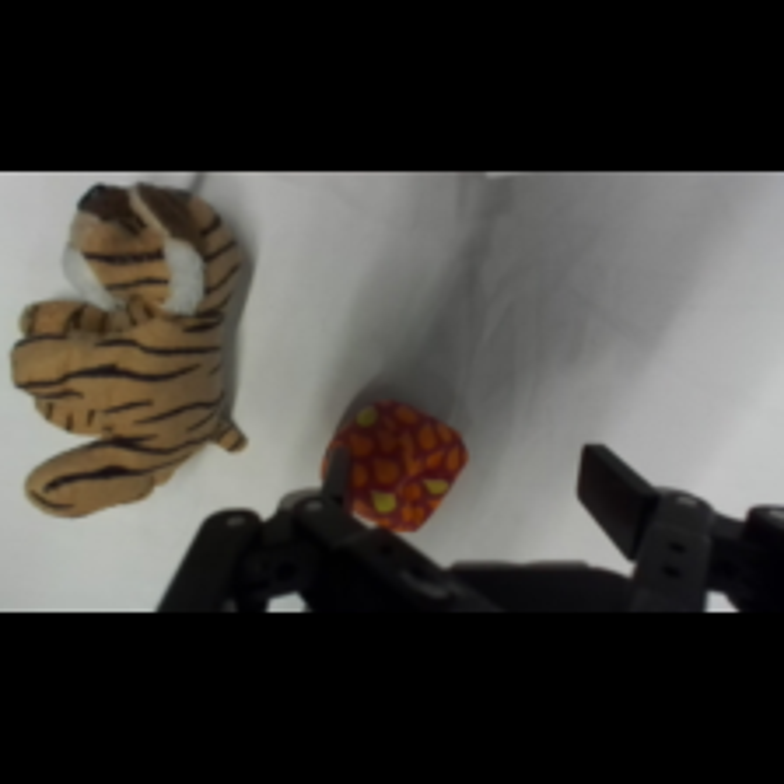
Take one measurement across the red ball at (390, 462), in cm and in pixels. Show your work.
Actual size ≈ 5.8 cm
Edges: (338, 430), (442, 495)
Size in the image = √((442 - 338)² + (495 - 430)²) = 123 px
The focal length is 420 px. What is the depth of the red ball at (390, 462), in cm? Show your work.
Distance from the camera = focal length · actual size / size in the image = 420 · 5.8 / 123 = 19.8 cm
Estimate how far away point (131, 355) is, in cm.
16.3
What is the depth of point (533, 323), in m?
0.22
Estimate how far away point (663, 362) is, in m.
0.23
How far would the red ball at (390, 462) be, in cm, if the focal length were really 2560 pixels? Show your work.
Distance from the camera = focal length · actual size / size in the image = 2560 · 5.8 / 123 = 120.7 cm
